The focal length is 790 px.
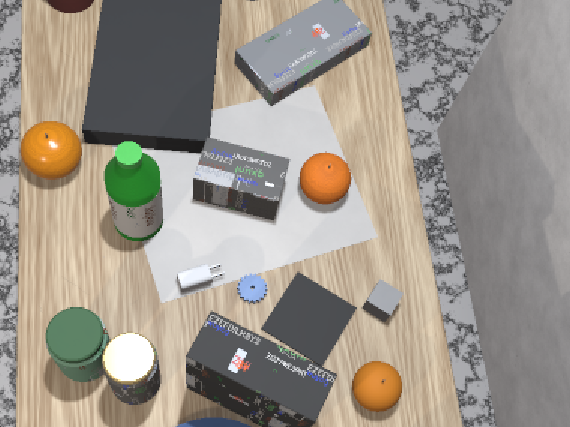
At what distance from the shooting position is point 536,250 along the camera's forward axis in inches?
55.97

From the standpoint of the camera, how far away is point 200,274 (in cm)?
105.1

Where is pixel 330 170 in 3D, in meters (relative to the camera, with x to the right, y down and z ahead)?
(0.063, -0.059, 1.085)

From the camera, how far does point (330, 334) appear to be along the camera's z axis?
1.061 m

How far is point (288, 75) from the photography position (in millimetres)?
1172

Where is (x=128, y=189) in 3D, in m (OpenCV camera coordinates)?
(-0.185, -0.028, 0.949)

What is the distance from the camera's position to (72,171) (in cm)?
108.8

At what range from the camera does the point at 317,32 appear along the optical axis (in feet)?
3.961

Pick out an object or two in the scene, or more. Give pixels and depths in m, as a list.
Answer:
- bottle (134,192): 0.952 m
- plug (197,277): 1.049 m
- jar (132,367): 0.884 m
- box (240,179): 1.061 m

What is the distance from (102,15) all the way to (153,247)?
357mm

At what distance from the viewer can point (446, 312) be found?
1735mm

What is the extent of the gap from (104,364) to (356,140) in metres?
0.512

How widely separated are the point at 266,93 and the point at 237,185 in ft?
0.615

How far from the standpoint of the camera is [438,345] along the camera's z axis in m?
1.076

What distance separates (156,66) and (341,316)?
443 mm
